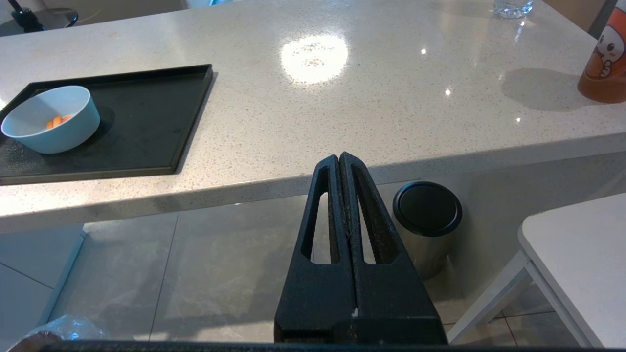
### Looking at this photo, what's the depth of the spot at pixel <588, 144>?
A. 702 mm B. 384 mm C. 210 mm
B. 384 mm

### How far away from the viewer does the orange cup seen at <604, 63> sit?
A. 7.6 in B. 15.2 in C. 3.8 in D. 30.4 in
B. 15.2 in

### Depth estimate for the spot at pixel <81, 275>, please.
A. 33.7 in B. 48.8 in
B. 48.8 in

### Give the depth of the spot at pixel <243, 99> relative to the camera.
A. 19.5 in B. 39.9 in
A. 19.5 in

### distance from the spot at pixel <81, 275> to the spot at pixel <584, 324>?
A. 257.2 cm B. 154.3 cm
B. 154.3 cm

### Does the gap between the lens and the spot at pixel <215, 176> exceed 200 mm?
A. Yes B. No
A. Yes

